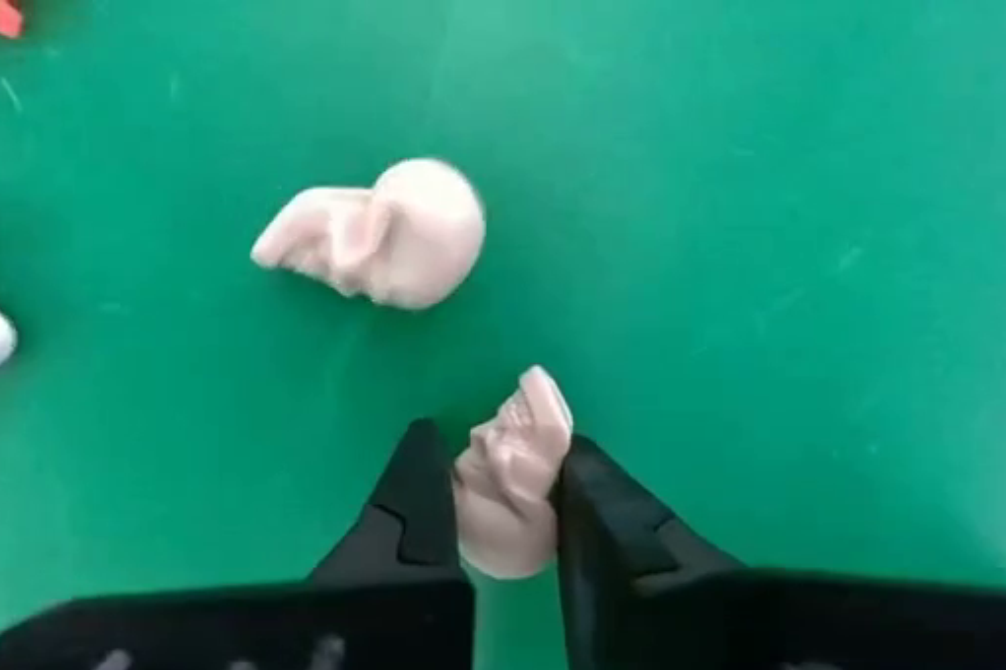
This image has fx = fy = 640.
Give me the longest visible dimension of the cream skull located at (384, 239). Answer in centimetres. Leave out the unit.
3.2
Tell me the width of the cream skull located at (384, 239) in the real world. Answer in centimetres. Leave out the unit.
2.0
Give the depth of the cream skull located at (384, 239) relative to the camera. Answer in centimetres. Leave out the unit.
10.3
